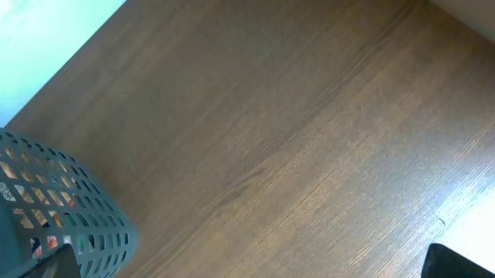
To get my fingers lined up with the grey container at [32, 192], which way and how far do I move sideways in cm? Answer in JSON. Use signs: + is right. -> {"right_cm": -24.3}
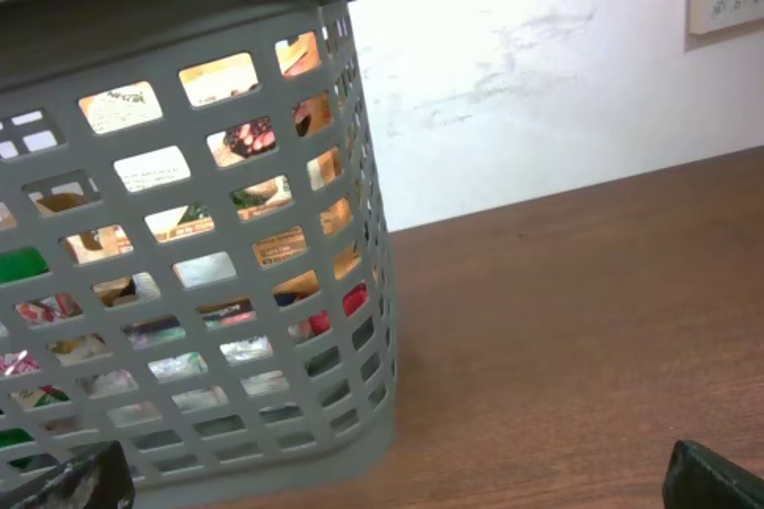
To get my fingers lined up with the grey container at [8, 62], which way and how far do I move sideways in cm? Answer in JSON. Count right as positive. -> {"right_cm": -13.3}
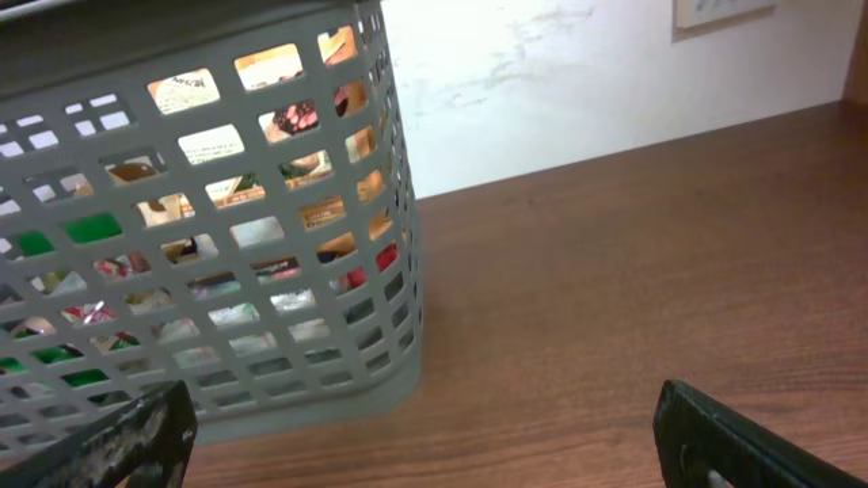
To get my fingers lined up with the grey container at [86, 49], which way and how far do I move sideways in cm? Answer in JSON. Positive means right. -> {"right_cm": -13.3}
